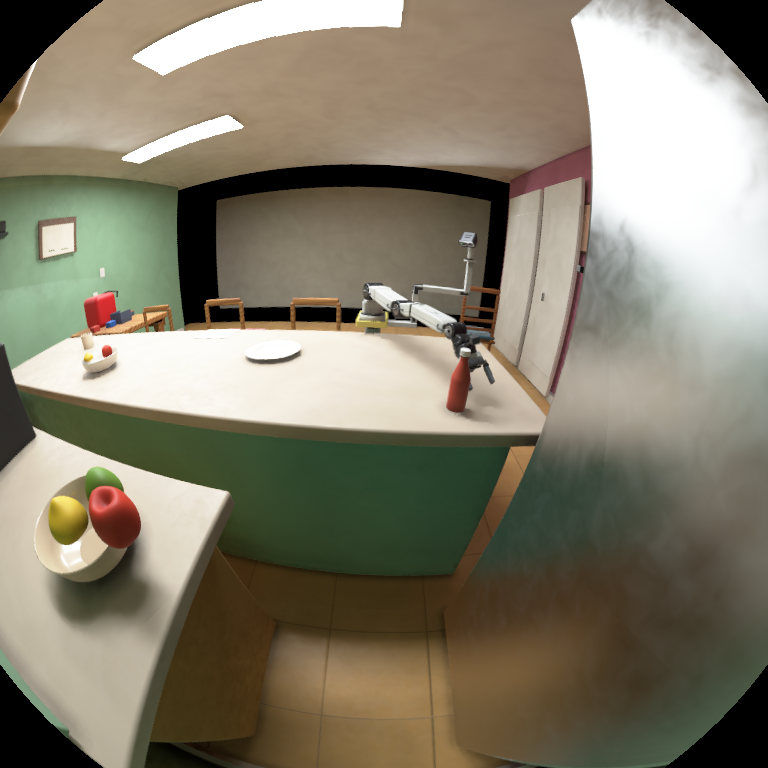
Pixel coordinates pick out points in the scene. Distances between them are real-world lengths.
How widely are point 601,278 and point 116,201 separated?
5257 millimetres

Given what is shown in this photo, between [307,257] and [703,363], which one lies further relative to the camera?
[307,257]

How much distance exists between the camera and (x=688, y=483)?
6.68 inches

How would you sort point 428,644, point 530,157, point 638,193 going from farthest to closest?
point 530,157 > point 428,644 > point 638,193

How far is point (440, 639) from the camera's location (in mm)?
873

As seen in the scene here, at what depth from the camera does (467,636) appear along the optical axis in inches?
26.58

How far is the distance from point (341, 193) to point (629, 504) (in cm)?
705.2

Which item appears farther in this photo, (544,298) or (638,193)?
(544,298)

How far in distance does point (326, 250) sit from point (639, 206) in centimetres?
678.0

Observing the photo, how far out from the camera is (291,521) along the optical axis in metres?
0.981

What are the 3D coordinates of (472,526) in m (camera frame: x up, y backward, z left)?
(-0.556, -0.988, -0.345)

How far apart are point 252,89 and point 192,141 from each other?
1271 millimetres

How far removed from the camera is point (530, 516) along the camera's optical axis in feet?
1.695

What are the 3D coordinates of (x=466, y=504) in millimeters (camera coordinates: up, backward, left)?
(-426, -924, -292)

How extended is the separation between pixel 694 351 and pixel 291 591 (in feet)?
5.059

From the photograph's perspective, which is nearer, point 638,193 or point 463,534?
point 638,193

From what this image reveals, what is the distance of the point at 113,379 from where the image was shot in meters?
0.826

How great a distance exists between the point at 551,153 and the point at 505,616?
13.157ft

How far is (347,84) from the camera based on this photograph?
4.620 ft

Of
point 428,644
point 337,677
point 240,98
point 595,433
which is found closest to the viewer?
point 595,433

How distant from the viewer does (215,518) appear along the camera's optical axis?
0.460m

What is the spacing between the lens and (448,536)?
1.015 m

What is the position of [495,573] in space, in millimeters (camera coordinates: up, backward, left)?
(-513, -618, -302)
